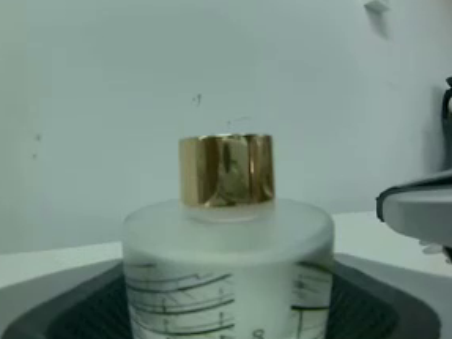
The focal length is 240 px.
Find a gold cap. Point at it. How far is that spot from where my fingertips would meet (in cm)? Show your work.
Where the fingertips would meet: pixel (244, 254), depth ≈ 11.0 cm
Gold cap: pixel (222, 169), depth ≈ 5.9 cm
Forward = object depth − fingertip depth = 5.9 − 11.0 = -5.1 cm
Right of the fingertips ≈ -0.9 cm
Down from the fingertips ≈ -4.7 cm
Distance = √(forward² + right² + down²) = √((-5.1)² + (-0.9)² + (-4.7)²) = 7.0 cm
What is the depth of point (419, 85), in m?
0.694
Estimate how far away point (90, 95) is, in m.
0.327
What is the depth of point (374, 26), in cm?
59.4
